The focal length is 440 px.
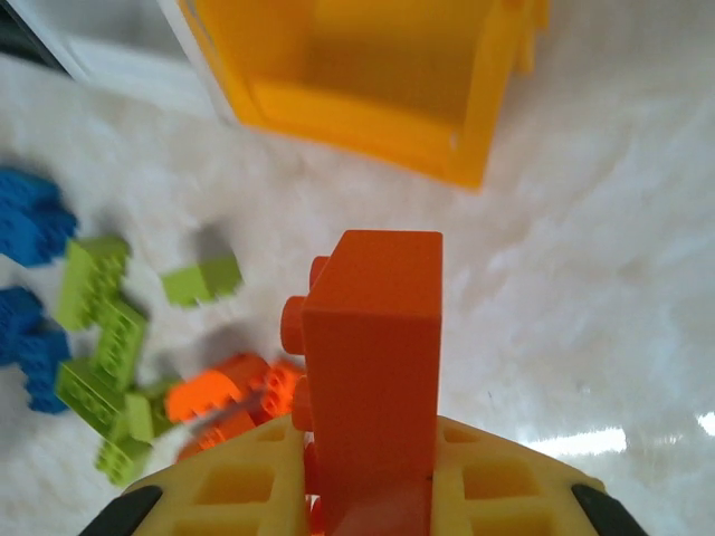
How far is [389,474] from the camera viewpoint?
0.074 metres

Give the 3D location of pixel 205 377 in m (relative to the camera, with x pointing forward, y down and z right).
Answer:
(0.253, 0.061, -0.088)

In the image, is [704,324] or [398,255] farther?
[704,324]

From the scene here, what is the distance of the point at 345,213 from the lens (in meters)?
0.234

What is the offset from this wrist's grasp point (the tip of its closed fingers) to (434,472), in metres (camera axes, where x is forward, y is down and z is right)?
(-0.024, -0.004, 0.011)

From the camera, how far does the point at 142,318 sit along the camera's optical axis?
30.1 cm

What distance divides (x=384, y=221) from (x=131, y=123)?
0.609 feet

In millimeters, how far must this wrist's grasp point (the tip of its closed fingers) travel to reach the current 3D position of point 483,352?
139

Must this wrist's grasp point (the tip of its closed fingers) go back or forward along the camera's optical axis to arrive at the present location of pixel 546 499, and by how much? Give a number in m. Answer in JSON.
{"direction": "back", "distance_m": 0.033}

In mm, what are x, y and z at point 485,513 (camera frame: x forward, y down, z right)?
(57, 32, 17)

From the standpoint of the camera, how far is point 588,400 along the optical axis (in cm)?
20.2

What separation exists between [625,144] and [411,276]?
0.513ft

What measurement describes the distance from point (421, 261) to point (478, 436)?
33mm

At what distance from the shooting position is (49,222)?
0.302m

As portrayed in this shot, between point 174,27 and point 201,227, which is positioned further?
point 201,227

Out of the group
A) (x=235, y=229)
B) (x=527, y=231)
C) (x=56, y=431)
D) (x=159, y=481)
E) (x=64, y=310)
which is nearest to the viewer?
(x=159, y=481)

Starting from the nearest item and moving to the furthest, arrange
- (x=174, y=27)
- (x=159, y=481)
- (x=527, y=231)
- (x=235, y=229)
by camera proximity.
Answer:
(x=159, y=481) → (x=174, y=27) → (x=527, y=231) → (x=235, y=229)

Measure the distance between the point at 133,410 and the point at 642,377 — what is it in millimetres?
292

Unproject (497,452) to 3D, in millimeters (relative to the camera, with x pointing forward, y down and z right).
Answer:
(73, 30, 23)

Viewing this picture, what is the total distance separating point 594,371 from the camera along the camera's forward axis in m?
0.198

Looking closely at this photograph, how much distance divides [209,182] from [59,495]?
1.125 ft

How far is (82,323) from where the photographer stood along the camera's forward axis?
298mm

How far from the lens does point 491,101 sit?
0.137 metres

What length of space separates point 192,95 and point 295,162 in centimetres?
6.1

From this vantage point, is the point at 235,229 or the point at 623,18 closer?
the point at 623,18

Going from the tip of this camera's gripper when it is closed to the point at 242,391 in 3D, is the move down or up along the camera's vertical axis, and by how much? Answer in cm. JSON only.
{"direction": "down", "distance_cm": 3.2}

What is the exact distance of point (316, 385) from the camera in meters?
0.069
